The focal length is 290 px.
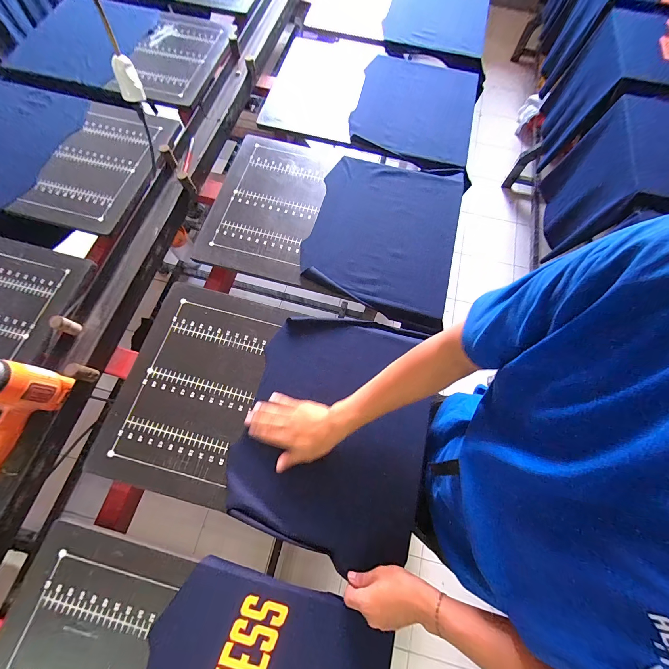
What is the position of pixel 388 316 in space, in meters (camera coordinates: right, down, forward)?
(0.124, -0.042, 0.670)

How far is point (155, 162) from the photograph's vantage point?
2.431 ft

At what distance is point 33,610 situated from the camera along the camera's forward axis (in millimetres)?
479

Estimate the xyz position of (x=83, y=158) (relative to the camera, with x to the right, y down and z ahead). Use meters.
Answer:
(-0.676, -0.476, 0.797)

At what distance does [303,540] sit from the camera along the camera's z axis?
1.675ft

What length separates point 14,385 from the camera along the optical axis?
46.5cm

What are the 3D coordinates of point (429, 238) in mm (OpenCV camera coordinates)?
(238, -241, 732)

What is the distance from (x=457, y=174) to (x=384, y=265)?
1.195 ft

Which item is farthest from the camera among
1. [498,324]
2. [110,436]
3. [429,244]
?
[429,244]

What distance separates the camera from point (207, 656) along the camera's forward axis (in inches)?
18.11

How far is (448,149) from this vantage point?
828mm

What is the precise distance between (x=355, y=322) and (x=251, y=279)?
0.784 feet

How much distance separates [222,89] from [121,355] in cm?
87.2

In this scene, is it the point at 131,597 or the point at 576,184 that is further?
the point at 576,184

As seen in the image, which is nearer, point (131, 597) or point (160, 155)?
point (131, 597)

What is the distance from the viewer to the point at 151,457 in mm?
552

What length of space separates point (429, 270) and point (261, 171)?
0.510 m

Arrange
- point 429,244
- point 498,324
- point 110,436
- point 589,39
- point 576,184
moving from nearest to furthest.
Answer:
1. point 498,324
2. point 110,436
3. point 429,244
4. point 576,184
5. point 589,39

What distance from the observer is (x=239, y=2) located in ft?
3.753

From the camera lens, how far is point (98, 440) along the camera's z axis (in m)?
0.560

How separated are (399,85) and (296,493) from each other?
110.4 centimetres

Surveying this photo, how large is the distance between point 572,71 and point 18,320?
2290 mm

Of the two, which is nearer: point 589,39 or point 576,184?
point 576,184
